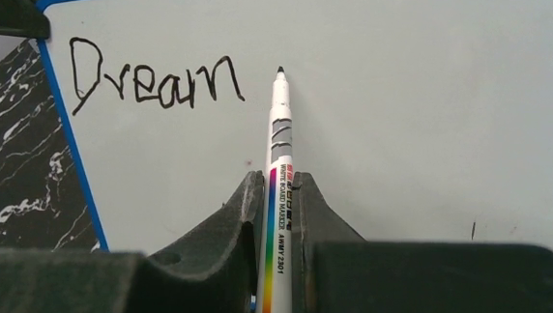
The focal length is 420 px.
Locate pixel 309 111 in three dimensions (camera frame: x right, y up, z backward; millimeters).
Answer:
(18, 24, -218)

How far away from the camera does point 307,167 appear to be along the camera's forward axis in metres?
0.231

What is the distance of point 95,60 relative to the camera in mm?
247

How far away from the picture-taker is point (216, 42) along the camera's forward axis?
0.220m

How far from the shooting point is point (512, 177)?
0.200 meters

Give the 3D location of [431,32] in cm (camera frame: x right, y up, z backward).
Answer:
(7.2, 5.7, -18.6)

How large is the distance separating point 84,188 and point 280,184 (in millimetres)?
197

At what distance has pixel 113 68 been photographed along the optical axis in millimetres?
245

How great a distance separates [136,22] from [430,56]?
15.6cm

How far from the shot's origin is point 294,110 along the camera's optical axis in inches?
8.69

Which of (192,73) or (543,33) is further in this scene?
(192,73)

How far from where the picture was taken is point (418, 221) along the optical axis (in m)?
0.224

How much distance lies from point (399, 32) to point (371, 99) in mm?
35

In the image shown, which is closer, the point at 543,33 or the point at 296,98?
the point at 543,33

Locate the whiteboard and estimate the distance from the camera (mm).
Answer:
[432,90], 196 mm

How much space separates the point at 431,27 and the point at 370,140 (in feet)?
0.206

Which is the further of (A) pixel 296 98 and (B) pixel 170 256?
(A) pixel 296 98

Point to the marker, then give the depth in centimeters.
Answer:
(280, 124), 16.9 centimeters

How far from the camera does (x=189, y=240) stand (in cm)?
8.8
